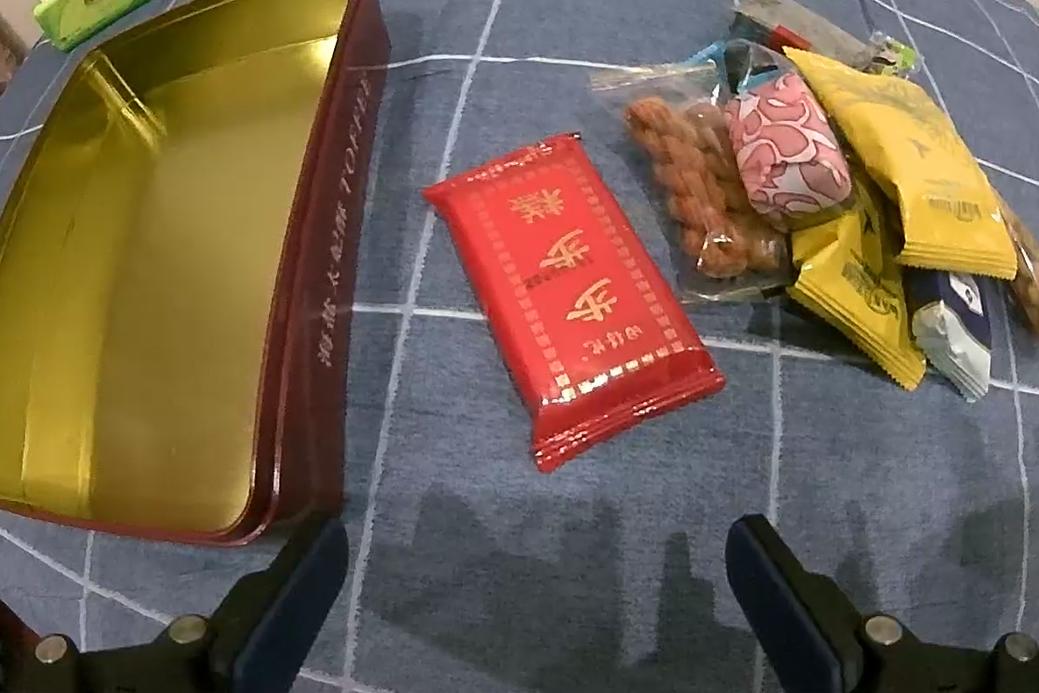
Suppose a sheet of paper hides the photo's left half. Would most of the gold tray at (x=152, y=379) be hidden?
Yes
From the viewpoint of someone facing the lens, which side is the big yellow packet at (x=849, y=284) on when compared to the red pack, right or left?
Left
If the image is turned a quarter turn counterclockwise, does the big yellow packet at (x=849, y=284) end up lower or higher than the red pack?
Higher
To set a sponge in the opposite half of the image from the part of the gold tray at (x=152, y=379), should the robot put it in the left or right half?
Right
